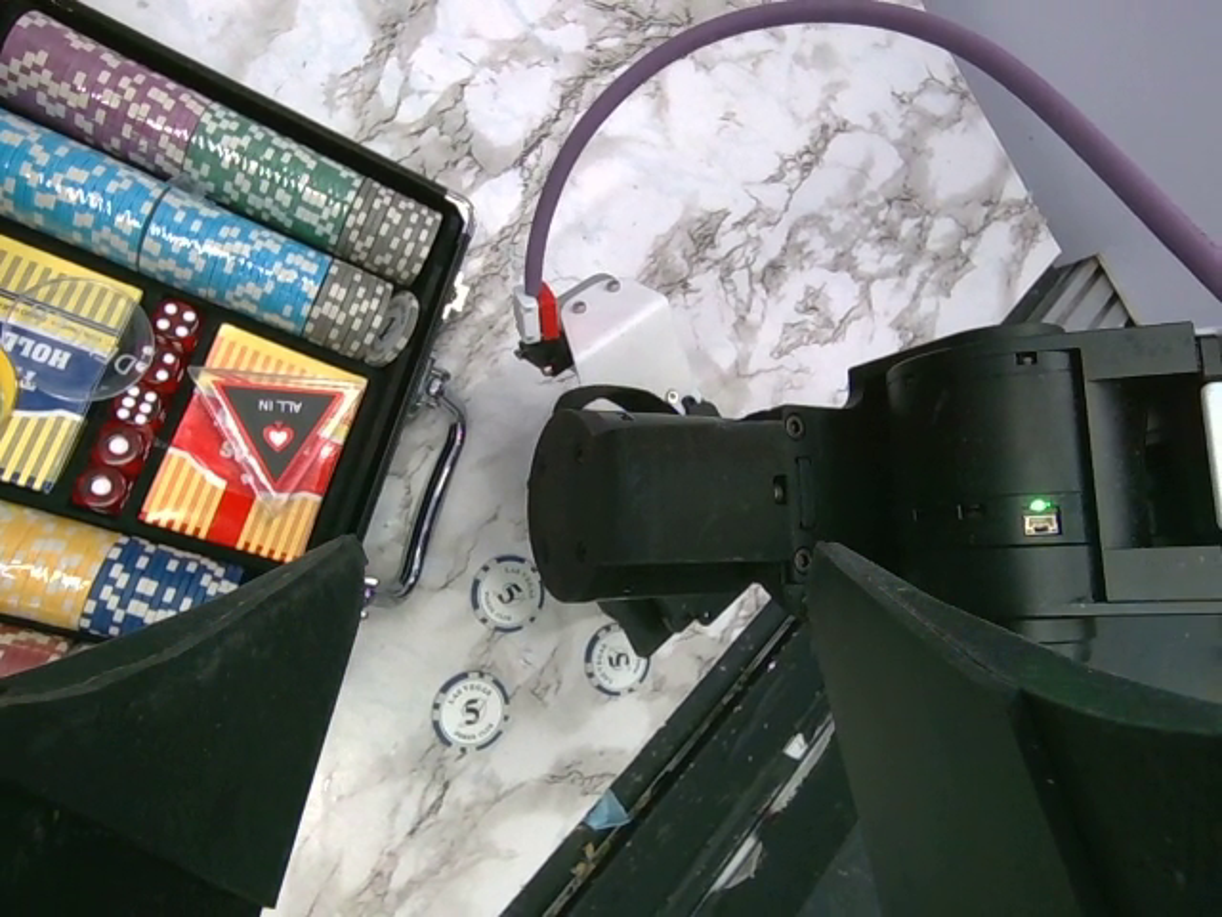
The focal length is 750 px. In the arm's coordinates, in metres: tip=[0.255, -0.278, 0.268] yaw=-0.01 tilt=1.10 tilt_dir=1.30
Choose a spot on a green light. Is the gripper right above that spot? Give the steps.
Green light: pixel (1037, 509)
Spot straight below the gripper: (371, 579)
Error right in the image ≈ 0.103 m
Error up in the image ≈ 0.012 m
Image right, in the arm's axes = (cos(yaw), sin(yaw)) = (cos(-0.01), sin(-0.01)) = (1.000, -0.010)
Image up, in the arm's axes = (-sin(yaw), cos(yaw)) = (0.010, 1.000)
Move = error right × image right + error up × image up = 0.103 × (1.000, -0.010) + 0.012 × (0.010, 1.000) = (0.103, 0.011) m
Target = tip + move = (0.255, -0.278) + (0.103, 0.011) = (0.358, -0.267) m
Length of the move = √(0.103² + 0.011²) = 0.104 m
Lined up (within 0.02 m)? 0.104 ≥ 0.02, so no
